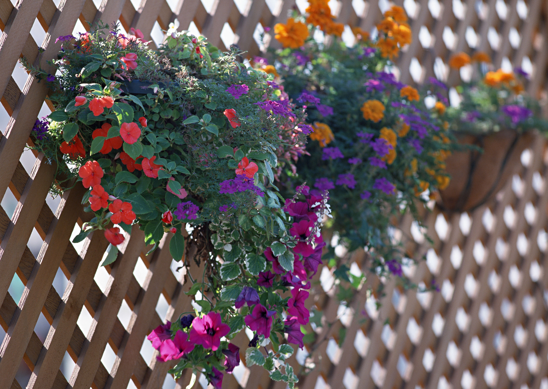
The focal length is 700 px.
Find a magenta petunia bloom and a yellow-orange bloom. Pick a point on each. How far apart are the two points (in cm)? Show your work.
Magenta petunia bloom: pixel (209, 331), depth ≈ 113.6 cm
Yellow-orange bloom: pixel (291, 33), depth ≈ 144.5 cm
Difference across the image ≈ 57.5 cm
Depth difference = 144.5 − 113.6 = 30.9 cm
Straight-line distance = √(difference across the image² + depth difference²) = √(57.5² + 30.9²) = 65.3 cm
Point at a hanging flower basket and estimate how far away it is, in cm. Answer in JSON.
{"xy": [481, 168], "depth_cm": 172.6}
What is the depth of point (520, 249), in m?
2.14
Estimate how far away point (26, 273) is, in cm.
126.2
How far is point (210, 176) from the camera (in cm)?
115.5
